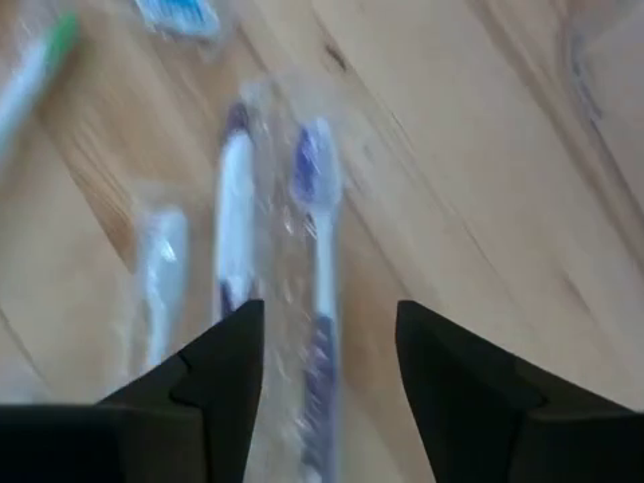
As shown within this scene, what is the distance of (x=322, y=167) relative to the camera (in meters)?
0.153

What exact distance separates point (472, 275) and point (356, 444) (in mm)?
71

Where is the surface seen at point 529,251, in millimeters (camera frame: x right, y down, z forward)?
(73, 4, 161)

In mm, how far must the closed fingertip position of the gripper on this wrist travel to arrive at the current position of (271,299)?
43

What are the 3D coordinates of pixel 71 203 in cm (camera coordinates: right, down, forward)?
(-8.6, -1.3, 14.3)

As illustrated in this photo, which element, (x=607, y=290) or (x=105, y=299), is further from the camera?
(x=607, y=290)

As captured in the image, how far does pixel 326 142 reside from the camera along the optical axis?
154mm

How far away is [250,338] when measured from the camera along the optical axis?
0.083 metres

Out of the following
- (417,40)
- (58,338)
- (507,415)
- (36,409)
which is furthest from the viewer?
(417,40)

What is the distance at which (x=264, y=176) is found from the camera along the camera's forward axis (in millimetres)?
150

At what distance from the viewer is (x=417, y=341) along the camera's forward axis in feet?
0.301

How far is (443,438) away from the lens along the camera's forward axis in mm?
82

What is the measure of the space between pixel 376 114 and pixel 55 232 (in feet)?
0.390

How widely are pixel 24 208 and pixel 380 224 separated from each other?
0.404 feet

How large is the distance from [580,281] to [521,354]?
3.4 centimetres

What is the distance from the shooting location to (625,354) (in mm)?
163

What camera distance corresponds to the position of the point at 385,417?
0.152 m

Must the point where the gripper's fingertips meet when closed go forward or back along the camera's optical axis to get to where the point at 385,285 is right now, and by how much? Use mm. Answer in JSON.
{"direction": "forward", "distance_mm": 45}

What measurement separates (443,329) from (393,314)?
0.214ft

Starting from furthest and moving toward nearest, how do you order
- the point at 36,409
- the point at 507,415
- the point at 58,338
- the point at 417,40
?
the point at 417,40
the point at 58,338
the point at 507,415
the point at 36,409

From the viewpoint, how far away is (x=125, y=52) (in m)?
0.148

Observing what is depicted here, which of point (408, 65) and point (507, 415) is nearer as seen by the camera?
point (507, 415)

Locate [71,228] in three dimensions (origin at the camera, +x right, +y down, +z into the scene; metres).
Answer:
(-0.086, -0.004, 0.143)

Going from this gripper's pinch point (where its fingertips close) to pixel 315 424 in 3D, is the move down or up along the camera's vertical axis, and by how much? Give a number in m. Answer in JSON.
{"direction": "down", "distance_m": 0.043}

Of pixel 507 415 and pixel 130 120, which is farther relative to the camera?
pixel 130 120

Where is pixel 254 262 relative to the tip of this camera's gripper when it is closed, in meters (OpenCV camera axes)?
(-0.025, -0.012, 0.037)

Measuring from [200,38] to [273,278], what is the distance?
8.9 cm
